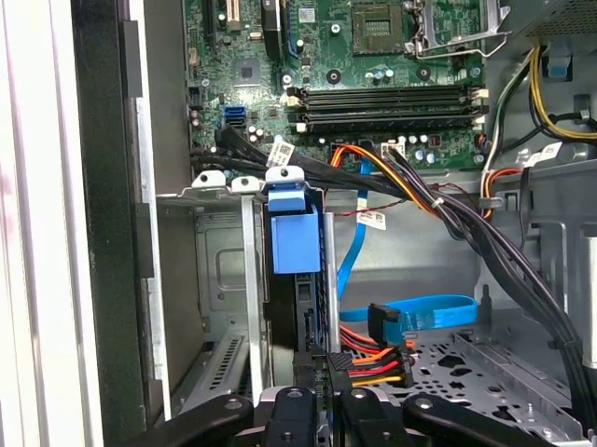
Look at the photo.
lens-to-orange-and-yellow power plug at (368, 364) distance ... 17.4 cm
measured distance the metal drive cage at (219, 270) to the orange-and-yellow power plug at (368, 364) ... 18.2 cm
depth to the metal drive cage at (219, 270) ... 32.3 cm
the disk at (310, 313) z-depth ... 17.4 cm
the surface at (92, 155) range from camera ... 14.9 cm
the surface at (119, 195) observed depth ... 15.0 cm
which farther the surface at (324, 125) vs the surface at (312, 276) ... the surface at (324, 125)
